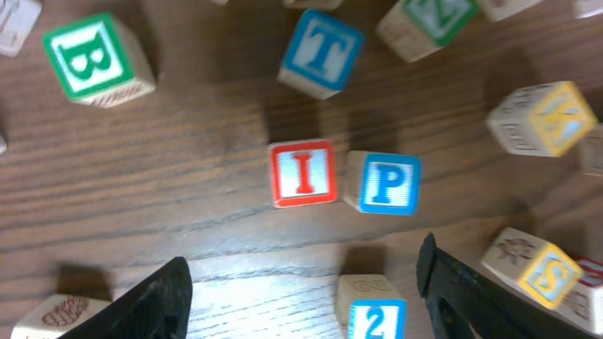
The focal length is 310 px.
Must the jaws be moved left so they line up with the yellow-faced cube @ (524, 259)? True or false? False
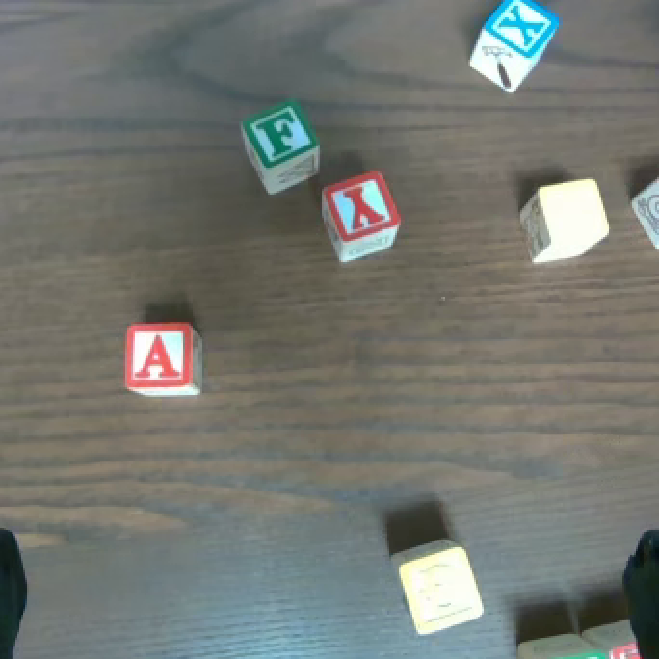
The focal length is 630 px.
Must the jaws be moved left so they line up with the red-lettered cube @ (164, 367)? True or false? True
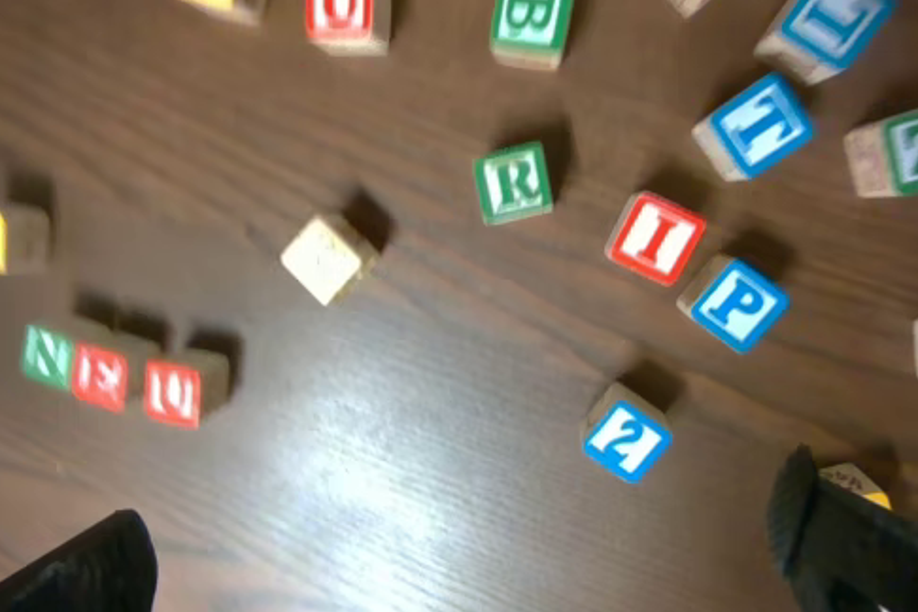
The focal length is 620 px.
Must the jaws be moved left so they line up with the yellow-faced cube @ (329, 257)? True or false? True
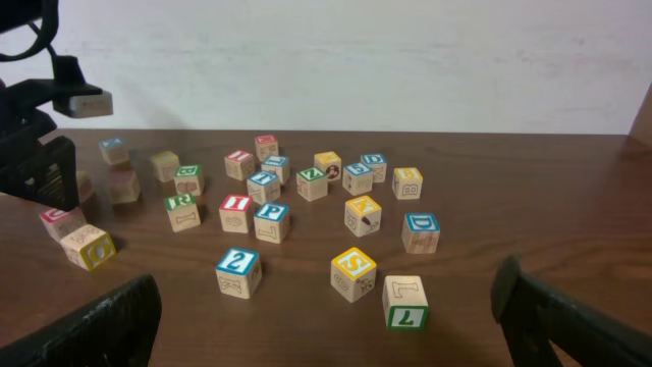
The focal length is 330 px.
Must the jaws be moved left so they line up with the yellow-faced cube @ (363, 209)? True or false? False
